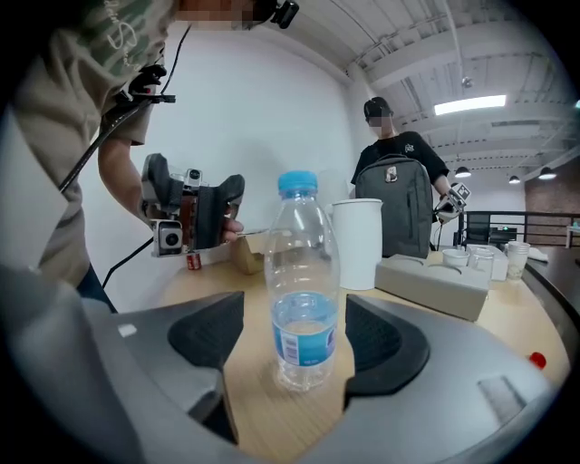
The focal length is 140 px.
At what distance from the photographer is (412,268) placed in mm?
240

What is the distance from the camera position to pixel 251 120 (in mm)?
650

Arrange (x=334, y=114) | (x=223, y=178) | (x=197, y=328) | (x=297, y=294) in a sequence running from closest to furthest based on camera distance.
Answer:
(x=197, y=328) < (x=297, y=294) < (x=223, y=178) < (x=334, y=114)

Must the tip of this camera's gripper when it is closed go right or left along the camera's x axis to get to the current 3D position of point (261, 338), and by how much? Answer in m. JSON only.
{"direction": "left", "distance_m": 0.043}

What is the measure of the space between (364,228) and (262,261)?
345 mm

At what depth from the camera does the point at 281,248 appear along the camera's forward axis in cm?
9.7

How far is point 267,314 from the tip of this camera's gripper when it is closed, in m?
0.191

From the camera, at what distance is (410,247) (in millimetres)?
431

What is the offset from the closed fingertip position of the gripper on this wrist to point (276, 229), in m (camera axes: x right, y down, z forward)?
(-0.005, -0.052, -0.004)

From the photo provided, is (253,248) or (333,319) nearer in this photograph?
(333,319)

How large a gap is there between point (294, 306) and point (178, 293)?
1.343 feet

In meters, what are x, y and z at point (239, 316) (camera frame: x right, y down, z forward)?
(-0.036, 0.061, 0.081)

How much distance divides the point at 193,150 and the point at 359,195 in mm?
790

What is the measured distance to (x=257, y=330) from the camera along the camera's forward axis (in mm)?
201

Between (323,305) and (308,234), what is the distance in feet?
0.175

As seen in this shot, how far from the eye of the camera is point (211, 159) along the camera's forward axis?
56.0 centimetres

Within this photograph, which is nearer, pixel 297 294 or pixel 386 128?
pixel 297 294

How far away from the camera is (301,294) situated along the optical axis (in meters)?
0.090

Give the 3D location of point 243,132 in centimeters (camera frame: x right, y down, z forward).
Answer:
(-26.8, -52.4, 63.3)

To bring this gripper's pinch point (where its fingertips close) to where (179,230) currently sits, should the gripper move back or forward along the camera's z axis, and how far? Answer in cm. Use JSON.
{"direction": "forward", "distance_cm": 5.0}

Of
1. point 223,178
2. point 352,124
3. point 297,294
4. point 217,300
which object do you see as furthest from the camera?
point 352,124

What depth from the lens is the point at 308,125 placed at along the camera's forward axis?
0.878 meters

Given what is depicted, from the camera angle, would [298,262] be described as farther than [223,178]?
No

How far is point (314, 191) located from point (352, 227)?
24.2cm

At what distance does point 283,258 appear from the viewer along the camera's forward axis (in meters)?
0.096

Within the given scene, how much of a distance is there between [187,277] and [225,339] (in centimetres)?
50.2

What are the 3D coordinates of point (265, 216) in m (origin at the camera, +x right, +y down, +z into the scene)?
(-0.148, -0.068, 0.728)
